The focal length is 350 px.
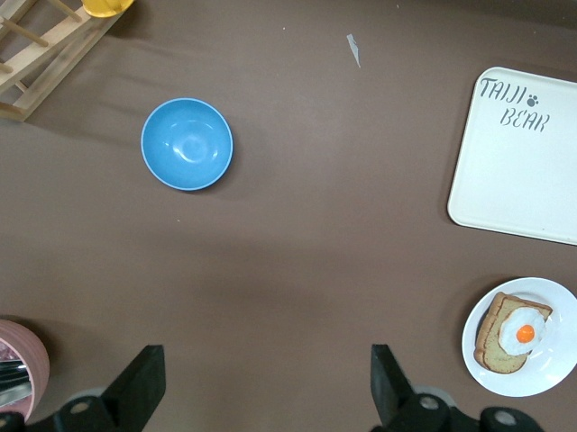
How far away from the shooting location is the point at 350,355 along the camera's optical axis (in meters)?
0.622

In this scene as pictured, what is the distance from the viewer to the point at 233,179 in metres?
0.572

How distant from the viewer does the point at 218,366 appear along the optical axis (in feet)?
2.011

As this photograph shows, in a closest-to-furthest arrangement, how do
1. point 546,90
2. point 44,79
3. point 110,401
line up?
1. point 110,401
2. point 44,79
3. point 546,90

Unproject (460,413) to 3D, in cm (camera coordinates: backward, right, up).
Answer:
(-10.7, 5.2, -6.0)

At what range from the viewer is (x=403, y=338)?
2.043 feet

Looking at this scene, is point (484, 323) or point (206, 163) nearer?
point (206, 163)

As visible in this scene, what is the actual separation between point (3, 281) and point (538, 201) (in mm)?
917

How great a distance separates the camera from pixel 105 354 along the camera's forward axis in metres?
0.601

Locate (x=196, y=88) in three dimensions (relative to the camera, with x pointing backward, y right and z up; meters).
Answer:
(-0.550, -0.151, 0.208)

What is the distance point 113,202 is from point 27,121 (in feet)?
0.586

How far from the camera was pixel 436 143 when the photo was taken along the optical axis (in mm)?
580

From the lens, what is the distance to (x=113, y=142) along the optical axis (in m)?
0.555

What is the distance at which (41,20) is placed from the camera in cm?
52.7

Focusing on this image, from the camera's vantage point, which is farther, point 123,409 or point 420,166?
point 420,166

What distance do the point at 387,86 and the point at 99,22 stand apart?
444 millimetres

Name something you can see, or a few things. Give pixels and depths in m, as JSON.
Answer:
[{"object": "blue bowl", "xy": [187, 145], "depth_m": 0.548}, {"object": "cream tray", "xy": [518, 180], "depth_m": 0.592}, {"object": "plate", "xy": [550, 373], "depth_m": 0.616}]

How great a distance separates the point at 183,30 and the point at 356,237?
1.414 feet
